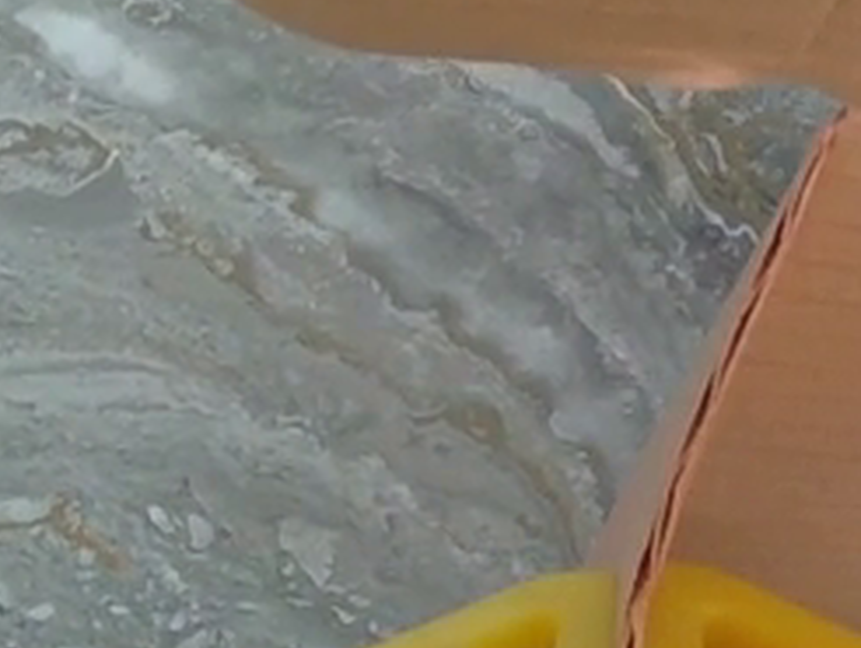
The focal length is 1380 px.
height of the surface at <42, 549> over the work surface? 0.0 cm
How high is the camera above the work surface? 19.1 cm
